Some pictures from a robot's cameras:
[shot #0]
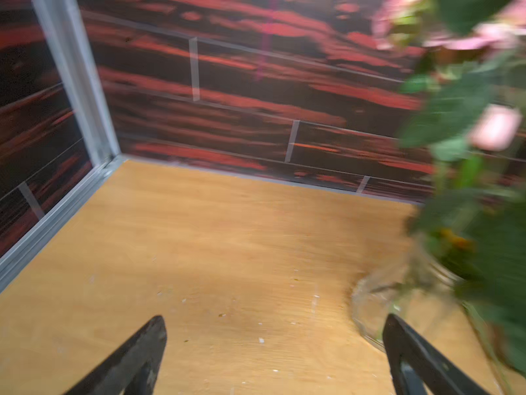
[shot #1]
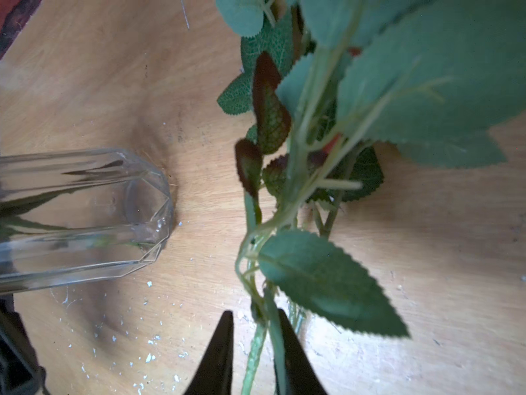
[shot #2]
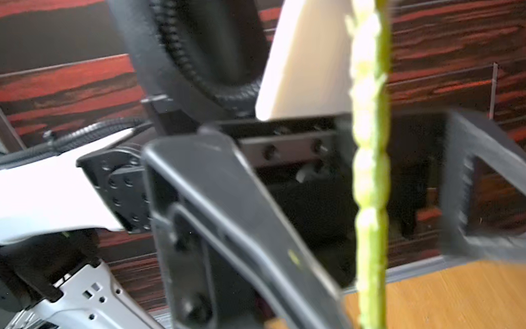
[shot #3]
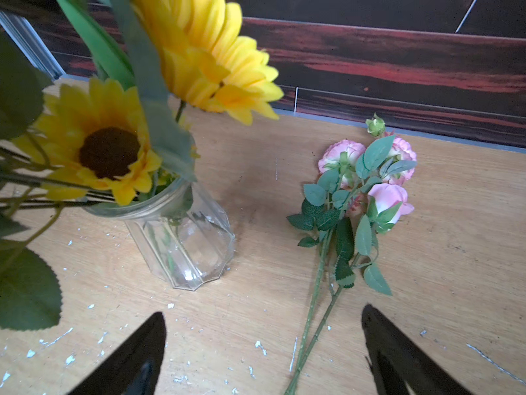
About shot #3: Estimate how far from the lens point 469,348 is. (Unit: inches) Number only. 9.9
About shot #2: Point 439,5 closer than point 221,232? nope
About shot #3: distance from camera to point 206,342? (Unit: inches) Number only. 10.2
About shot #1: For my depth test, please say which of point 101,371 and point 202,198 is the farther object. point 101,371
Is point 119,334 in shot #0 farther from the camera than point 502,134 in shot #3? nope
